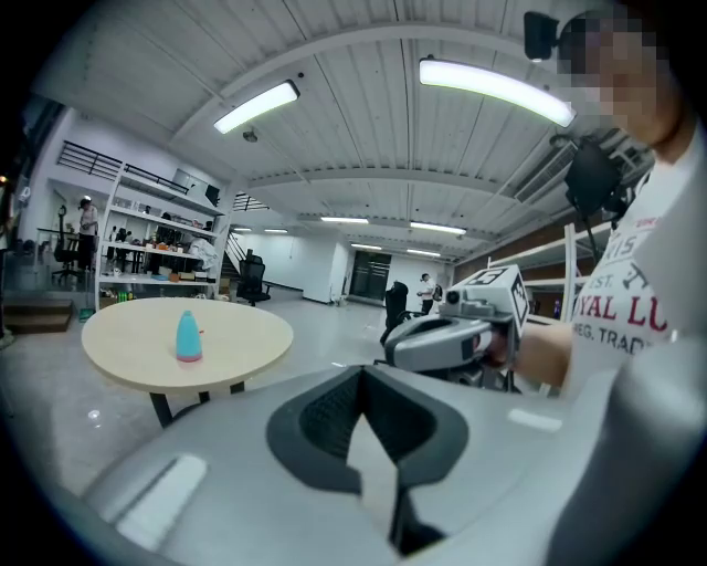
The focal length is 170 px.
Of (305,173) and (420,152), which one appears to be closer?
(420,152)

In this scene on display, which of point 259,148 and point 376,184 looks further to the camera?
point 376,184

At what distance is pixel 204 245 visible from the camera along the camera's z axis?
2122 millimetres

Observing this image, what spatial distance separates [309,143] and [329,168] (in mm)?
630

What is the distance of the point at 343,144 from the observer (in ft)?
6.319

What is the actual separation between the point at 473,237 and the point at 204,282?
18.976 ft

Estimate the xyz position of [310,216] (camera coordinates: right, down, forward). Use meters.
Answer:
(-1.403, -2.055, 4.796)

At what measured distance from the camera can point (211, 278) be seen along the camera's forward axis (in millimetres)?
2330

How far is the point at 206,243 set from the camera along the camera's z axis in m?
2.138

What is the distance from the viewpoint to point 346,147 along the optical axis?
1986mm

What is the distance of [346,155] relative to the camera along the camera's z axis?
84.59 inches

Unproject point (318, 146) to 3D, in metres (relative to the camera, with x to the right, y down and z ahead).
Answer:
(-0.559, -2.006, 2.007)

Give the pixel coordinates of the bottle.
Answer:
(189, 336)

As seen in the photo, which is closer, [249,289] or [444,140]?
[444,140]

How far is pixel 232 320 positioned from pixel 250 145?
286.2 centimetres

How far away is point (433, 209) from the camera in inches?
129.00

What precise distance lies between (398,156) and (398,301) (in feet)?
6.655

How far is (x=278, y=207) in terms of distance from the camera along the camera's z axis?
420.0 cm
